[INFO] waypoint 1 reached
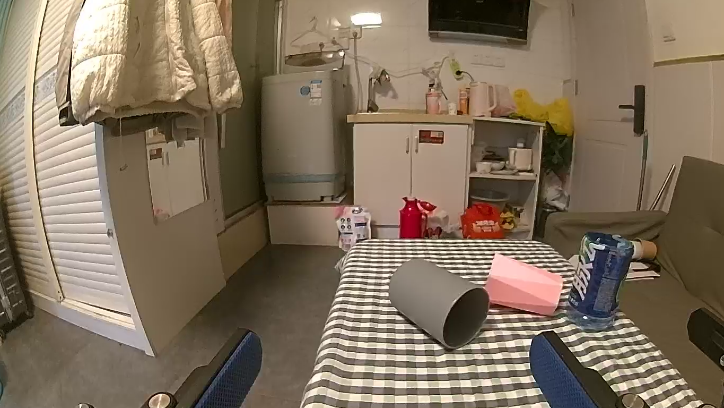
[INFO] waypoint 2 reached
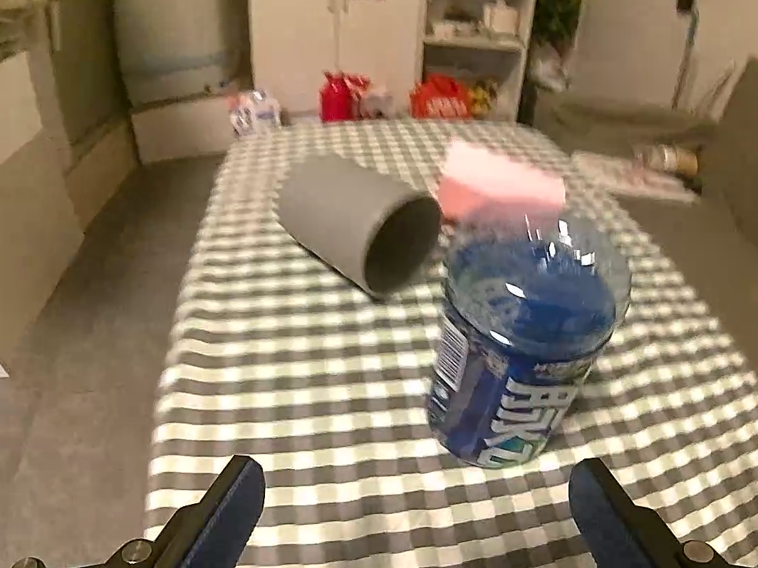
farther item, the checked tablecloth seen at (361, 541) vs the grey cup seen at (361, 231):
The grey cup
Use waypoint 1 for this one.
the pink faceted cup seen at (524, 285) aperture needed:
58 millimetres
